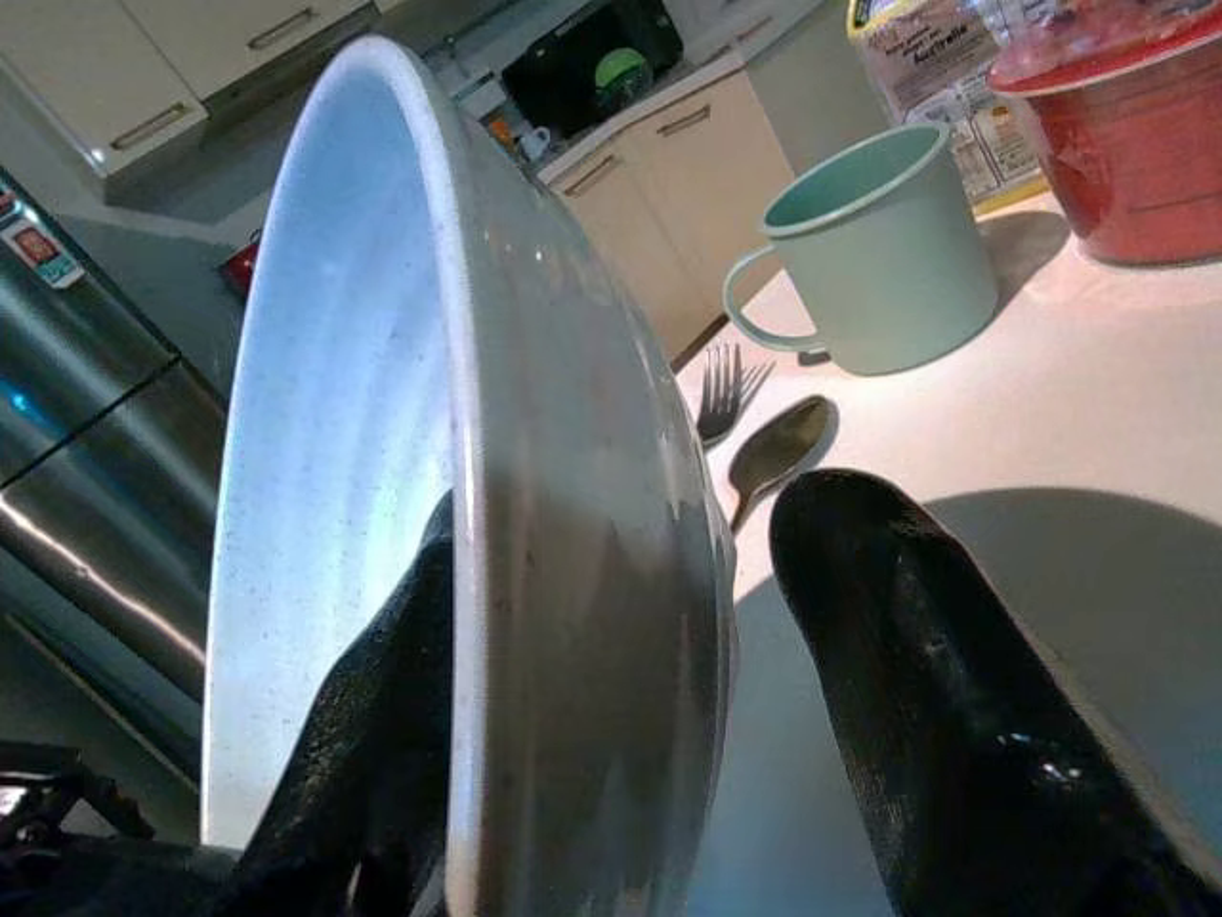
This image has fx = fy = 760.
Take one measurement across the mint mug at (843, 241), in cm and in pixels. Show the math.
True size: about 10.4 cm
Edge pixels: (819, 164), (886, 373)
Size in the image = sqrt((886 - 819)^2 + (373 - 164)^2) = 219 px
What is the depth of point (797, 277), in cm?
34.0
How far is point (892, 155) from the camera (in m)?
0.339
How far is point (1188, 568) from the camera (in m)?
0.186
